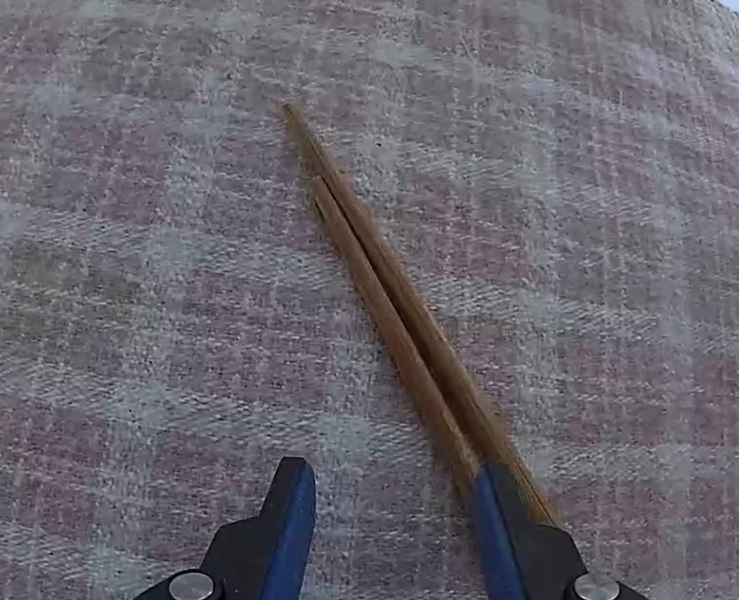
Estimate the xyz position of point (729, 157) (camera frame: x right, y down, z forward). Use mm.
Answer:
(138, -57, 190)

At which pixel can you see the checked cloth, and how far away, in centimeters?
(9, 206), 13.3 centimeters

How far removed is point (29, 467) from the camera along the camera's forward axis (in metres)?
0.115

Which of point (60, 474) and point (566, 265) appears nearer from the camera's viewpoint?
point (60, 474)

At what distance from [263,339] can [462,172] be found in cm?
7.3

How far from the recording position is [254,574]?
8.0 centimetres

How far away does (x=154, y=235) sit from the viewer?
0.138 m

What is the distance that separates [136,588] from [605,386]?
5.08 inches

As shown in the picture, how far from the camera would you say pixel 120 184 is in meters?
0.140

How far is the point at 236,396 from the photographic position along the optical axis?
13.0cm

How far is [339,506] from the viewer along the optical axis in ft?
0.415

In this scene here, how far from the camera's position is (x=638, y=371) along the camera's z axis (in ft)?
0.500

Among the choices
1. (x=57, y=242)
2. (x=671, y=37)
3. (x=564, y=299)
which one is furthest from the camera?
(x=671, y=37)

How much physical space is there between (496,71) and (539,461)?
121 mm

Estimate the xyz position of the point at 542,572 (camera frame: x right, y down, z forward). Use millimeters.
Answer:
(26, 42, 80)

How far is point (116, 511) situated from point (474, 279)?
0.105 meters

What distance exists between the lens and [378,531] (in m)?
0.126

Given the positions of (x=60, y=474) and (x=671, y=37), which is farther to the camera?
(x=671, y=37)
